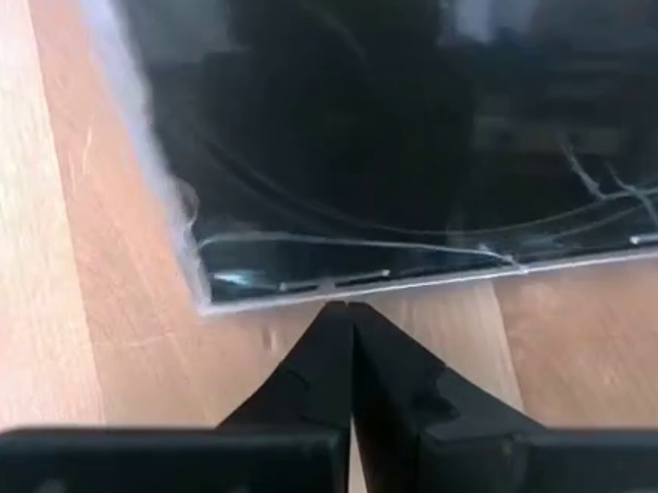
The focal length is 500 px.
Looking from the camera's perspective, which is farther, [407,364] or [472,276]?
[472,276]

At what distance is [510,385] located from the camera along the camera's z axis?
0.322 ft

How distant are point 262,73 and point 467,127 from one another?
1.67 inches

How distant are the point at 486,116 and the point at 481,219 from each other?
2.0 cm

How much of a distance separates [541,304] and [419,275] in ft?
0.077

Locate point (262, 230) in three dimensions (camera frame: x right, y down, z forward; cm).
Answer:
(-1.4, -0.3, 10.2)

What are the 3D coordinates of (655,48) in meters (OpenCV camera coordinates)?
(0.061, -0.037, 0.096)

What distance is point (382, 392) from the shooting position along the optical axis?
7.5 cm

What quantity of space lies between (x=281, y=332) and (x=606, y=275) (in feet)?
0.209

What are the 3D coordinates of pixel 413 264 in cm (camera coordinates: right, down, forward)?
(1.7, 0.3, 9.9)

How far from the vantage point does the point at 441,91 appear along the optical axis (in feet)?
0.324

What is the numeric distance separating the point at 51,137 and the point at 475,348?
0.334ft

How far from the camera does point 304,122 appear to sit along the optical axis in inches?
3.96

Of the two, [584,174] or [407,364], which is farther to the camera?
[584,174]

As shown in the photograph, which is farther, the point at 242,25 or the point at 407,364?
the point at 242,25

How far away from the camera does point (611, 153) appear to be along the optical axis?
0.318 feet

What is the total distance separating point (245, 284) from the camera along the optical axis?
10.2 centimetres

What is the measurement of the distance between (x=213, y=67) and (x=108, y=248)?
0.148 feet

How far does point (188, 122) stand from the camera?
10.3cm

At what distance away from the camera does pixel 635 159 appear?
0.097 metres

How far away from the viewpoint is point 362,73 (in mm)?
99
